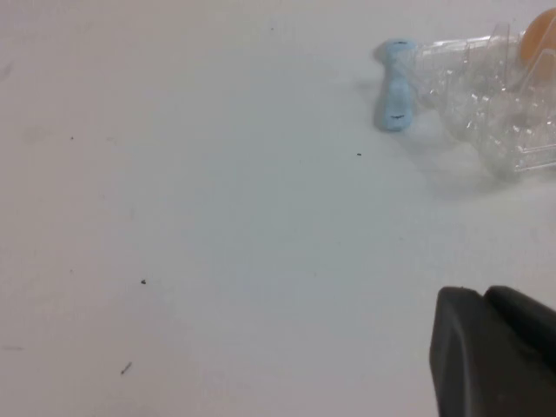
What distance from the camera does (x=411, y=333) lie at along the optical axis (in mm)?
255

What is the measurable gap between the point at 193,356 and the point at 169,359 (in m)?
0.01

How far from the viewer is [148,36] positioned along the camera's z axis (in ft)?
1.60

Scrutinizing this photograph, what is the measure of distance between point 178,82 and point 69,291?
0.699 ft

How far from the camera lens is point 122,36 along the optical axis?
1.606 ft

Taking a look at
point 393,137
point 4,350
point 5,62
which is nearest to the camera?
point 4,350

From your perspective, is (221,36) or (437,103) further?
(221,36)

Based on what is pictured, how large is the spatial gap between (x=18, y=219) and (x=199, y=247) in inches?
4.49

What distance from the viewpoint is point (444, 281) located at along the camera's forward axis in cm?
27.9

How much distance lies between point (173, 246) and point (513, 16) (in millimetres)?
429

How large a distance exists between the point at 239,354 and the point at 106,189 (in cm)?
15.1

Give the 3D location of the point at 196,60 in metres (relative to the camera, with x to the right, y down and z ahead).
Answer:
(-0.071, -0.132, 0.456)

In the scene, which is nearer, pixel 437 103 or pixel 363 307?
pixel 363 307

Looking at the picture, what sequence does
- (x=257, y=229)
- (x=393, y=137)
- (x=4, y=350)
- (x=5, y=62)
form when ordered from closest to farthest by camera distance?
(x=4, y=350)
(x=257, y=229)
(x=393, y=137)
(x=5, y=62)

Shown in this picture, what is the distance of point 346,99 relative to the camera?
411mm

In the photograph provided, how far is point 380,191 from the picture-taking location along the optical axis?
332 mm

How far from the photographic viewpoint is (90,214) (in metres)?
0.32

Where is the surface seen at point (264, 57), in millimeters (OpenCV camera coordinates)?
(-13, -135, 460)

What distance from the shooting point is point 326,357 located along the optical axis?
9.69 inches

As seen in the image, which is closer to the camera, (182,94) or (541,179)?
(541,179)

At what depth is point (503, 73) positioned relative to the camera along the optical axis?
433mm

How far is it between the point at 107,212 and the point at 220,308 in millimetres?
105

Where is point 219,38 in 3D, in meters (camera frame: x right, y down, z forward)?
(-0.055, -0.160, 0.486)
